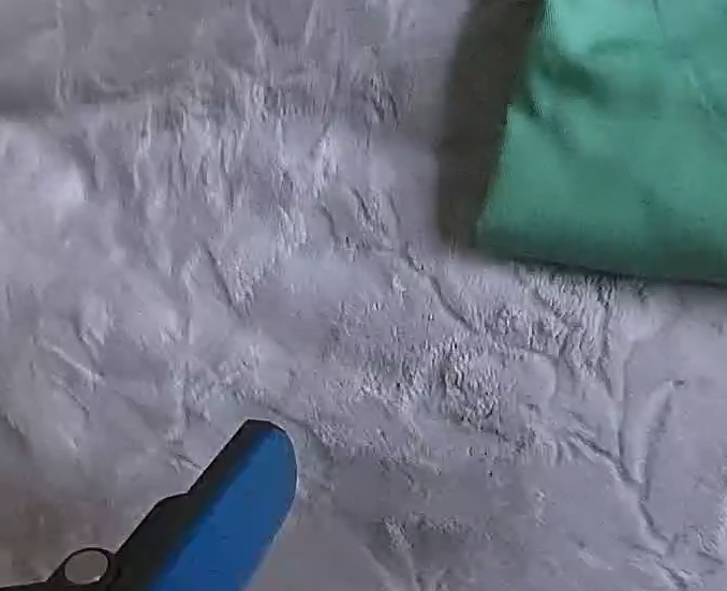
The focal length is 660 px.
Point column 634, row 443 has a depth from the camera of 0.170 m.
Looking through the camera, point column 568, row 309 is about 0.184 m away.
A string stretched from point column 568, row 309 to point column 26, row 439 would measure 0.213 m.
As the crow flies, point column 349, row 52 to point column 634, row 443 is 0.161 m.
